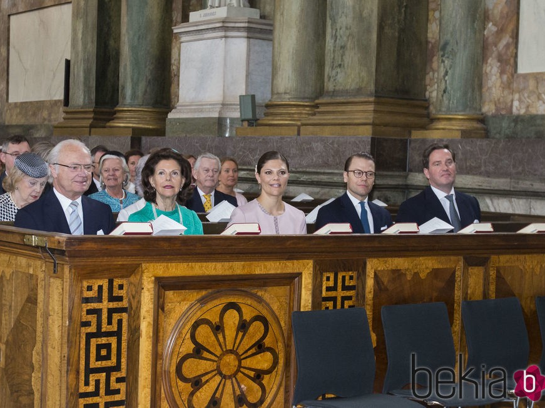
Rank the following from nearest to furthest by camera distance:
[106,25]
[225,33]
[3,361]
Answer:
[3,361]
[225,33]
[106,25]

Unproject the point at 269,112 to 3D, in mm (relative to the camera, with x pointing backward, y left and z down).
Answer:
(-11672, 40, -1168)

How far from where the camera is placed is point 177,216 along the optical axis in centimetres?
552

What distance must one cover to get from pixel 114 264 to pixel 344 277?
4.29ft

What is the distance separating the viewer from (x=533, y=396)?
4.16 metres

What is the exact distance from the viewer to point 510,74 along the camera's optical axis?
10506 millimetres

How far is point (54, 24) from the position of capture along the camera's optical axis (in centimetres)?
1817

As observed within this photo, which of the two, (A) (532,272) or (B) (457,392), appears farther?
(A) (532,272)

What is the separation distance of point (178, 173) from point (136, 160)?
4235 mm

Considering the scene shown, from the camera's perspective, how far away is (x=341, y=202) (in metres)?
6.06

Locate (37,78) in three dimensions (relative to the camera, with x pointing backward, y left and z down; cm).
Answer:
(-1868, 482, -258)

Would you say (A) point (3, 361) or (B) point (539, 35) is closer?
(A) point (3, 361)

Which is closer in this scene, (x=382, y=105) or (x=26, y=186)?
(x=26, y=186)

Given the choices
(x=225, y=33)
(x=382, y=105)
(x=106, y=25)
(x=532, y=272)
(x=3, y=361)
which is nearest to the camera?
(x=3, y=361)

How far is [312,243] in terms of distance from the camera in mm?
4622

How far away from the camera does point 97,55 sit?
15118mm

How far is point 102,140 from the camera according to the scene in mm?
13948

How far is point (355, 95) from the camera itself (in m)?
10.3

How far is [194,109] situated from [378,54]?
3.71 meters

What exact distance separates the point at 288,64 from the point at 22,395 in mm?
7848

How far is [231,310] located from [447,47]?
271 inches

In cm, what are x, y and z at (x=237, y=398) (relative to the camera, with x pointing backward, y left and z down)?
(-441, 17, 94)

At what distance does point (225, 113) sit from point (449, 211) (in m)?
6.72
